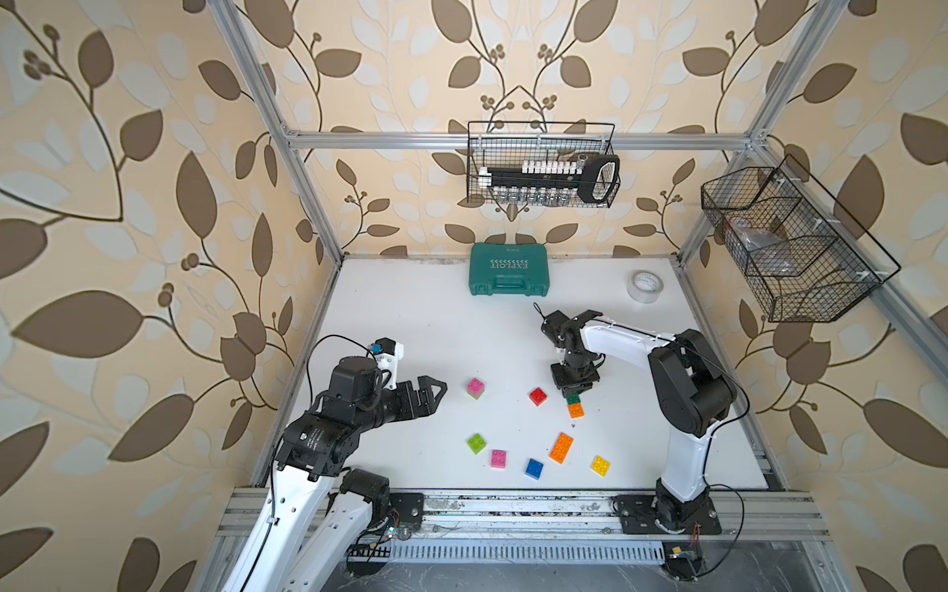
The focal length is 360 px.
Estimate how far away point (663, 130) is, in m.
0.922
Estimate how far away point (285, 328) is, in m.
0.984
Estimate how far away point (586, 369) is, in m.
0.803
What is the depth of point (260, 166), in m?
0.871
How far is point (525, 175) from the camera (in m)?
0.833
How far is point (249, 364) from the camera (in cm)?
84.1
